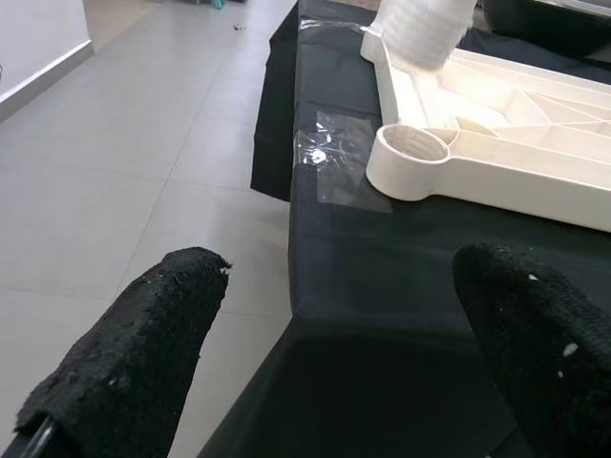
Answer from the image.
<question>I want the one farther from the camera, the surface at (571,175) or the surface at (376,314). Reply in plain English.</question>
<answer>The surface at (571,175), it's more distant.</answer>
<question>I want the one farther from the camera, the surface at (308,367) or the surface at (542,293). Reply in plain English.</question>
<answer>The surface at (308,367), it's more distant.</answer>
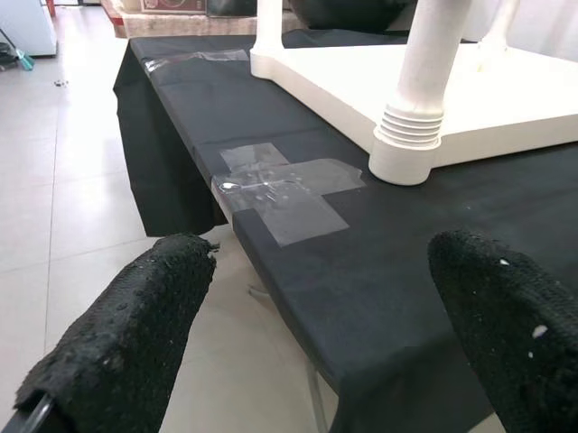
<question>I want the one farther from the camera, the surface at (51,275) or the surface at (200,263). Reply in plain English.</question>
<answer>The surface at (51,275), it's more distant.</answer>
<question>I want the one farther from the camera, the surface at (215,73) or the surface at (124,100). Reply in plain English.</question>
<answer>The surface at (124,100), it's more distant.</answer>
